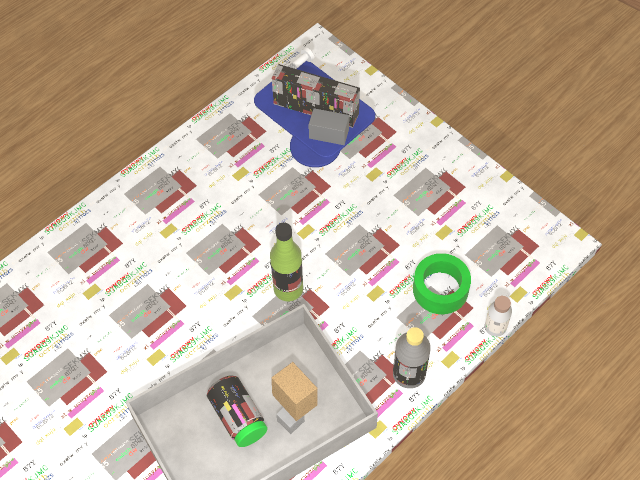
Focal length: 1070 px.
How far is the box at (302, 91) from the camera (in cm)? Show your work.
Physical size ≈ 18.0 cm
Endpoints: (272, 82), (358, 108)
Size in the image = √((358 - 272)² + (108 - 82)²) = 90 px
Distance from the camera = focal length · physical size / size in the image = 1070 · 18.0 / 90 = 214.0 cm
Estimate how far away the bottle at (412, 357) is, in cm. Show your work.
Physical size ≈ 6.0 cm
Endpoints: (395, 355), (428, 360)
Size in the image = √((428 - 395)² + (360 - 355)²) = 33 px
Distance from the camera = focal length · physical size / size in the image = 1070 · 6.0 / 33 = 194.5 cm
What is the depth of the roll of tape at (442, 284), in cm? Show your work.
Physical size ≈ 12.1 cm
Endpoints: (442, 253), (442, 313)
Size in the image = 313 - 253 = 60 px
Distance from the camera = focal length · physical size / size in the image = 1070 · 12.1 / 60 = 215.8 cm
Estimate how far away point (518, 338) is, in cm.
299.5
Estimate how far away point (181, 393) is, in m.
2.04
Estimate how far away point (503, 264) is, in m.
2.18
